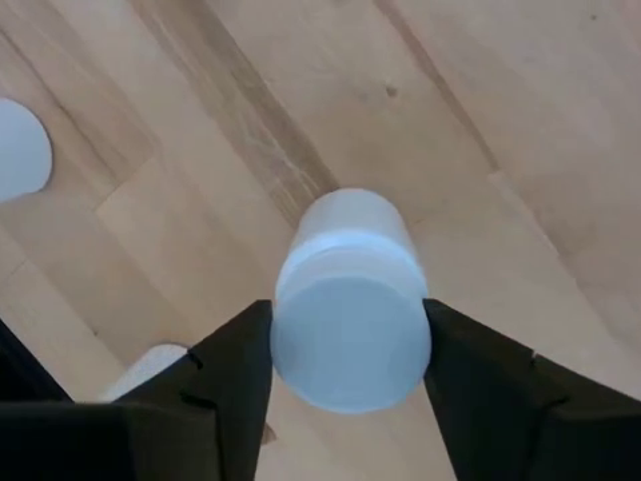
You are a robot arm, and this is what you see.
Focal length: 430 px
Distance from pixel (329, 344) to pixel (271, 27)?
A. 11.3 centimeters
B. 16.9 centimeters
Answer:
A.
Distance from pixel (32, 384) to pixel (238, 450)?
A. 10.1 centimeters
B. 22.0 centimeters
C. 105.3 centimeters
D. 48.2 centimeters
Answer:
B.
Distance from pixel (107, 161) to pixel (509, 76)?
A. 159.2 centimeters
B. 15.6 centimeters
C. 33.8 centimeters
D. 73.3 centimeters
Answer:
B.
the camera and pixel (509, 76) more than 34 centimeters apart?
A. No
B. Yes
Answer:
A.
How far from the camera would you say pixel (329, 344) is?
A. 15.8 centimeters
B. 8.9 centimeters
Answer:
B.
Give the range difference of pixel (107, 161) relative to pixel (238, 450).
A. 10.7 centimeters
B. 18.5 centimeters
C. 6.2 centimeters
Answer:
A.
